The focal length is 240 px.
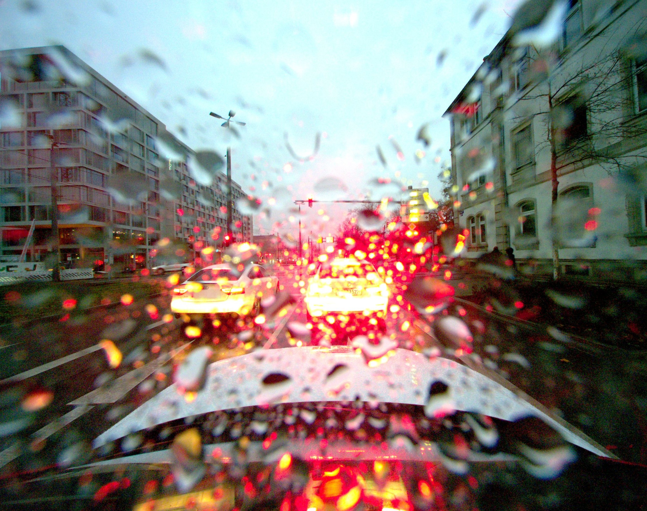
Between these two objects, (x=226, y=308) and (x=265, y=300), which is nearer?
(x=226, y=308)

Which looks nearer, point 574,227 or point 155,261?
point 574,227

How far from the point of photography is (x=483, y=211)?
591 inches

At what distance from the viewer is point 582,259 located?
9.28m

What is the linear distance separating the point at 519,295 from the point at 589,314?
1.23 meters

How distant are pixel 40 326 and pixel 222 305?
4691 millimetres

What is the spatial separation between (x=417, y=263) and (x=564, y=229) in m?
26.3

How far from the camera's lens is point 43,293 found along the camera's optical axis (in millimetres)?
12718

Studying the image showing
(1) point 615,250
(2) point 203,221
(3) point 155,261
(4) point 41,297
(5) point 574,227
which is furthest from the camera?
(2) point 203,221

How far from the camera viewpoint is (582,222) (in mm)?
9023

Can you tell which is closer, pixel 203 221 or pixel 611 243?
pixel 611 243

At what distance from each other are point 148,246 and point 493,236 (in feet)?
206

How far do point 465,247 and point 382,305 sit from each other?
1518 cm

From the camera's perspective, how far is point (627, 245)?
25.9 feet

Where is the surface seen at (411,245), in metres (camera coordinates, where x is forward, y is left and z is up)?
(73.08, -25.22, 2.67)

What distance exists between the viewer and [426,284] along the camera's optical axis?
11775mm

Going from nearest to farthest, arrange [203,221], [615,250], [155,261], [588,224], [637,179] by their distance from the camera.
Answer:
[637,179] < [615,250] < [588,224] < [155,261] < [203,221]

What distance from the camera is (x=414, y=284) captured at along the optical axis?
1237 centimetres

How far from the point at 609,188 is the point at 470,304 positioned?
266 inches

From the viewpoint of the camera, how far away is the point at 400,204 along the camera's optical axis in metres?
16.3

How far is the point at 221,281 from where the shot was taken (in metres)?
5.32

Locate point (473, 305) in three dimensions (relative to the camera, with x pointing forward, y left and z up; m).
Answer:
(6.88, -4.12, -1.44)

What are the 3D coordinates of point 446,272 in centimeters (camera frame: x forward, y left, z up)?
(1570, -766, -117)
